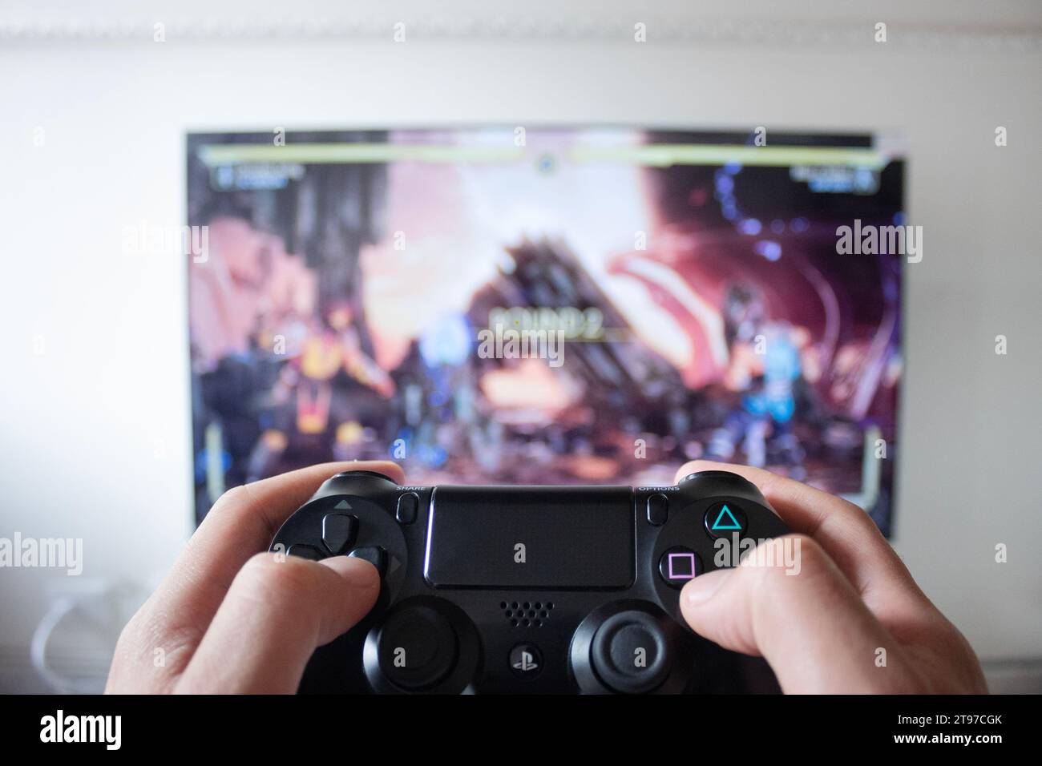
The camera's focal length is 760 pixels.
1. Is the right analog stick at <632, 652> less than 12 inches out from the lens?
Yes.
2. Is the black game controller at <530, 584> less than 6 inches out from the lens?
No.
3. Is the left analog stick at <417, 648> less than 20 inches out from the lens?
Yes.
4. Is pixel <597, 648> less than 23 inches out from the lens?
Yes.
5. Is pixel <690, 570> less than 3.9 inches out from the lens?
No.
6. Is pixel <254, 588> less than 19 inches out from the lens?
Yes.
